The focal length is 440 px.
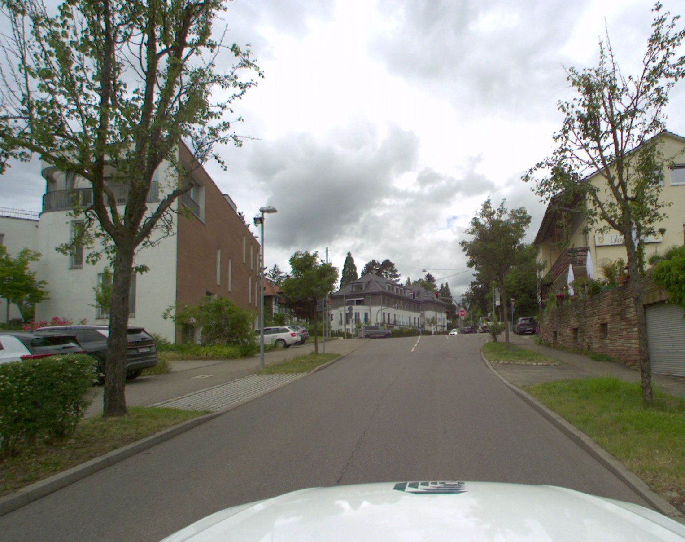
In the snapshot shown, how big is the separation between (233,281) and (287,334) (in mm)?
9310

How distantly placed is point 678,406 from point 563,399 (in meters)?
1.67

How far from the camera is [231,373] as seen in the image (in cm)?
1505

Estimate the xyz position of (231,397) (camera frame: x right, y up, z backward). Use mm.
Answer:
(-2371, -2794, -10081)

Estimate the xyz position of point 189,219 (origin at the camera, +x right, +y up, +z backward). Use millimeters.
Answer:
(-2696, 891, -8824)

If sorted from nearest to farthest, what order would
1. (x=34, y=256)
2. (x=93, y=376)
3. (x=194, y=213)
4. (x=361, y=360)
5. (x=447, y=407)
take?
(x=93, y=376) → (x=447, y=407) → (x=194, y=213) → (x=361, y=360) → (x=34, y=256)

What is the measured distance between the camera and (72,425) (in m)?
6.31

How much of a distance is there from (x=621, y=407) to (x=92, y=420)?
768cm

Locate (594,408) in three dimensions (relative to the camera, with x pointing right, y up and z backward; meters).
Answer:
(3.59, -1.91, -5.50)

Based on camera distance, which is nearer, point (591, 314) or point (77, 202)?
point (77, 202)

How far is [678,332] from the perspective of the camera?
32.3 feet

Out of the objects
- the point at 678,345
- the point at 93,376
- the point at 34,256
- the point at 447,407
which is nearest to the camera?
the point at 93,376

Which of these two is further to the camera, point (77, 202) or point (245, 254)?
point (245, 254)

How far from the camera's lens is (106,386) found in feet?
23.7

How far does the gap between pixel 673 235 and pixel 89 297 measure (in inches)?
1228

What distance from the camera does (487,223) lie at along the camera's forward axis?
17.3 metres

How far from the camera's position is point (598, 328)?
47.5 ft

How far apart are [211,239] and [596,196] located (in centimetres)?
2777

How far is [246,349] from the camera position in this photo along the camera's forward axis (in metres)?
21.8

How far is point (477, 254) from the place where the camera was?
1647cm

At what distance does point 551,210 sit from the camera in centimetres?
689

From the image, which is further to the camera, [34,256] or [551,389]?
[34,256]

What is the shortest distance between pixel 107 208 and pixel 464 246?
529 inches
